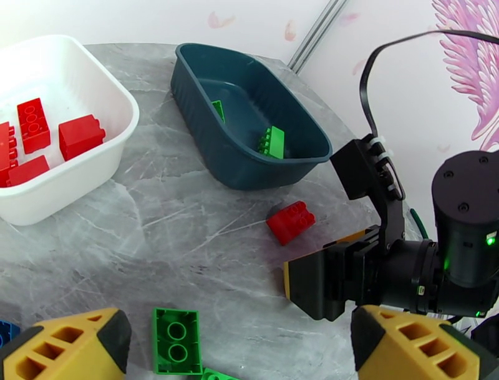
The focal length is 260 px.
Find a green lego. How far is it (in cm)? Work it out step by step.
Position in the image: (271, 147)
Opposite edges: (261, 138), (284, 144)
Size in the image = sqrt((284 - 261)^2 + (144 - 138)^2) = 24 px
Real size ≈ 3.0 cm
Depth = focal length * real size / size in the image = 260 * 3.0 / 24 = 32.5 cm
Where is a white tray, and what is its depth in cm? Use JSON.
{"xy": [52, 69], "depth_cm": 24.4}
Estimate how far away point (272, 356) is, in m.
0.192
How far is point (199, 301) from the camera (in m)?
0.199
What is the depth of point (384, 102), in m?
0.549
